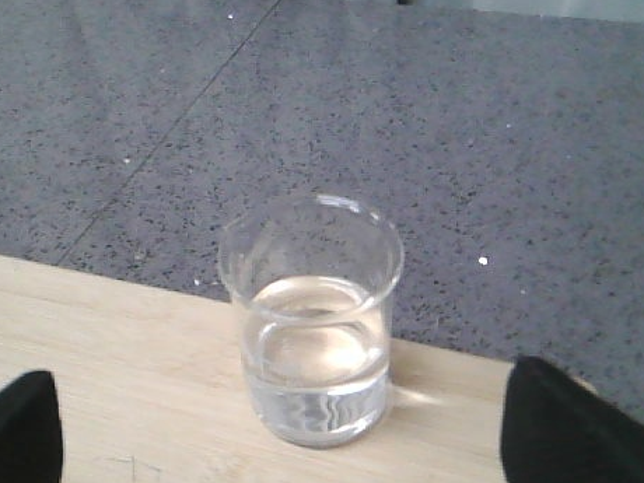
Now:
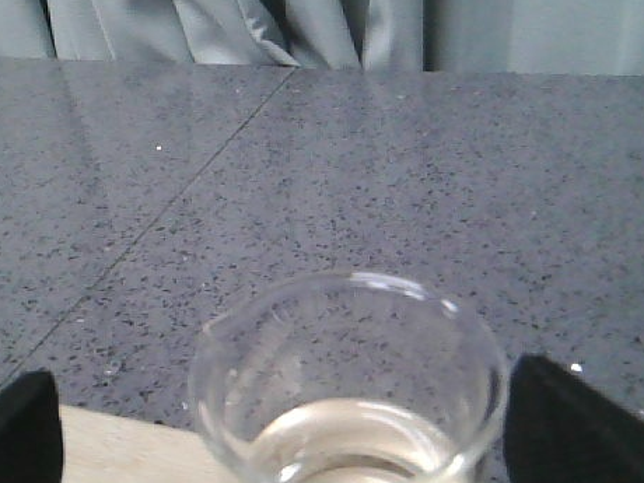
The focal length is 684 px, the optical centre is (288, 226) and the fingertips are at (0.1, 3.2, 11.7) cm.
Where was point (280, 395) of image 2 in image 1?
[267, 276]
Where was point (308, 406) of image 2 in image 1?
[289, 279]
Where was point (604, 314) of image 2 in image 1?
[509, 222]
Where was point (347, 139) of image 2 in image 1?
[326, 69]
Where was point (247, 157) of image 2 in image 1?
[239, 82]
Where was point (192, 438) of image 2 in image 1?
[206, 301]
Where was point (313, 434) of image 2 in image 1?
[291, 296]
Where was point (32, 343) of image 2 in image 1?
[76, 235]
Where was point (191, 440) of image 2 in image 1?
[205, 302]
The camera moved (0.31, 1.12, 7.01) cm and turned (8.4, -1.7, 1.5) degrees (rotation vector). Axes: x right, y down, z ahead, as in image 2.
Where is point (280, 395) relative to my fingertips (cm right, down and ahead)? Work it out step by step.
In image 1: (267, 276)
Lens distortion: small
With the camera's turn undone = (267, 276) rotated by (-8.4, 1.7, -1.5) degrees = (290, 379)
Parallax in y = 379 − 395 = -16 px
Pixels from centre = 379 − 226 = 153 px
Depth = (focal length × move down − pixels from centre × move ahead) ÷ parallax = (684 × 1.12 − 153 × 7.01) ÷ (-16) = (766.08 − 1072.53) ÷ (-16) = -306.45 ÷ (-16) = 19.2 cm
Right of the camera = (x − centre x) × depth ÷ focal length = (280 − 288) × 19.2 ÷ 684 = -0.2 cm
Down from the camera = (y − centre y) × depth ÷ focal length = (395 − 226) × 19.2 ÷ 684 = 4.7 cm
From the fingertips = (right, down, depth) − fingertips = (-0.2, 4.7, 19.2) − (0.1, 3.2, 11.7) = (-0.3, 1.5, 7.5) cm
Between the fingers? no
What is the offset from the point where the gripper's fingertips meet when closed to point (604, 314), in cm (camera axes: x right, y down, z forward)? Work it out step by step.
In image 1: (509, 222)
Lens distortion: small
With the camera's turn undone = (509, 222) rotated by (-8.4, 1.7, -1.5) degrees = (535, 317)
Parallax in x = 535 − 604 = -69 px
Pixels from centre = 535 − 288 = 247 px
Depth = (focal length × move right − pixels from centre × move ahead) ÷ parallax = (684 × 0.31 − 247 × 7.01) ÷ (-69) = (212.04 − 1731.47) ÷ (-69) = -1519.43 ÷ (-69) = 22.0 cm
Right of the camera = (x − centre x) × depth ÷ focal length = (604 − 288) × 22.0 ÷ 684 = 10.2 cm
Down from the camera = (y − centre y) × depth ÷ focal length = (314 − 226) × 22.0 ÷ 684 = 2.8 cm
From the fingertips = (right, down, depth) − fingertips = (10.2, 2.8, 22.0) − (0.1, 3.2, 11.7) = (10.1, -0.4, 10.3) cm
Between the fingers? no
